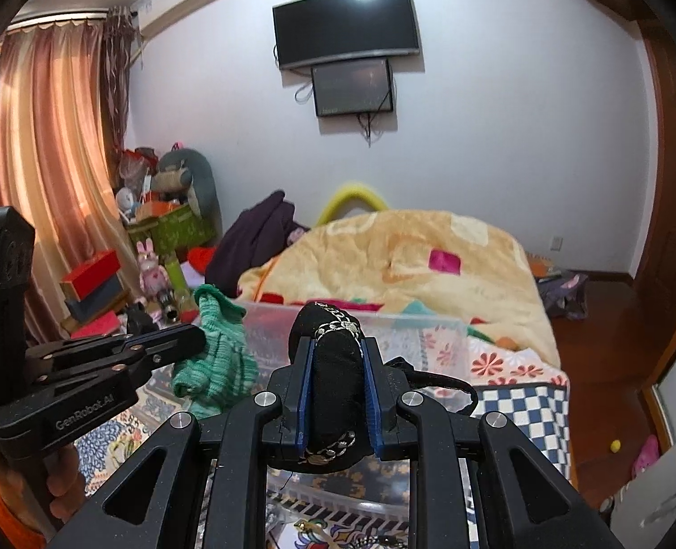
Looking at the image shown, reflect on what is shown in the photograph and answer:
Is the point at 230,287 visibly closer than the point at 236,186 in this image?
Yes

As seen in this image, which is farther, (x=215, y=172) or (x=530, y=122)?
(x=215, y=172)

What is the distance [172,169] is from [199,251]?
32.94 inches

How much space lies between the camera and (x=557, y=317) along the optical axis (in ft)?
3.592

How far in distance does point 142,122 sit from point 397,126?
1.860m

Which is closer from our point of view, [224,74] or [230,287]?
[230,287]

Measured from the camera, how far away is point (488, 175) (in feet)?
4.157

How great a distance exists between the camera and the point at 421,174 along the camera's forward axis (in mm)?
1367

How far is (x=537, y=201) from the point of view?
124.8 cm

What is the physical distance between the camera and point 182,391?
0.468 ft

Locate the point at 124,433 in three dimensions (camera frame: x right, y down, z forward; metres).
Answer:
(-0.247, 0.183, 0.207)

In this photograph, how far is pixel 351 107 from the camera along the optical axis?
119.7 centimetres

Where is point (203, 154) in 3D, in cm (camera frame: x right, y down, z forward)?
(-88.6, -80.1, 155.2)

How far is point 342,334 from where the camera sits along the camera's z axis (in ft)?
0.376

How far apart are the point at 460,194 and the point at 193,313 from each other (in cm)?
138.9

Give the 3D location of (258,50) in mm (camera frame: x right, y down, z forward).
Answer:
(-451, -1298, 1156)

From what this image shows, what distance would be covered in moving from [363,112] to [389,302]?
1112 mm

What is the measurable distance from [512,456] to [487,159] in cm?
154.5

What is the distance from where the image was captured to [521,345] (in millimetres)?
374

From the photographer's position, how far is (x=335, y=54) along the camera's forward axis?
3.485ft

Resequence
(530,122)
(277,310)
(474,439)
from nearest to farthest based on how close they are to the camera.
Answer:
(474,439), (277,310), (530,122)

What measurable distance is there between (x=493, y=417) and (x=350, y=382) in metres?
0.054

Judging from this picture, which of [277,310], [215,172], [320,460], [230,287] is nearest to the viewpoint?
[320,460]
